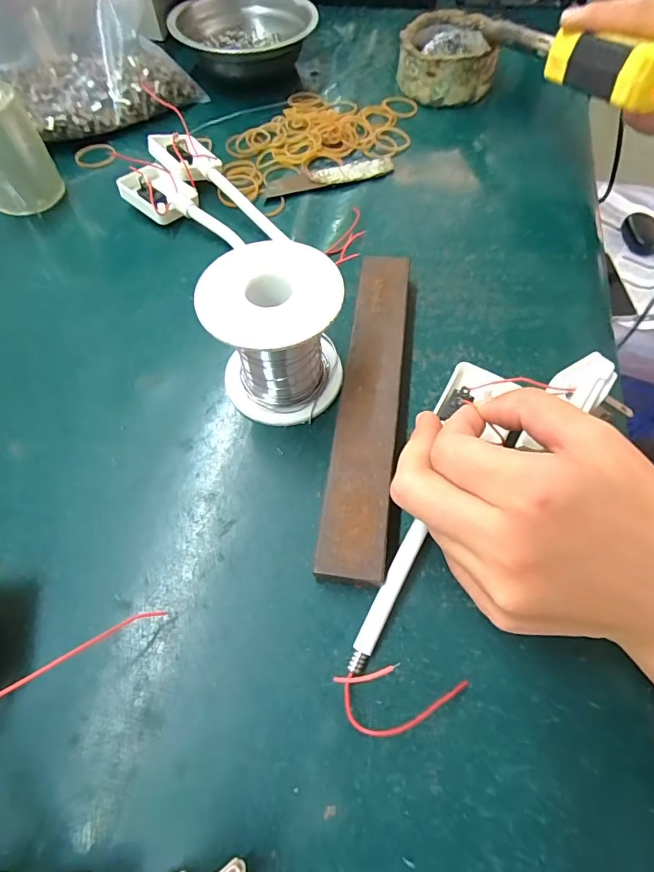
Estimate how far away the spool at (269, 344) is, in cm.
22.4
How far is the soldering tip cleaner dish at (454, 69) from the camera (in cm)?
38.5
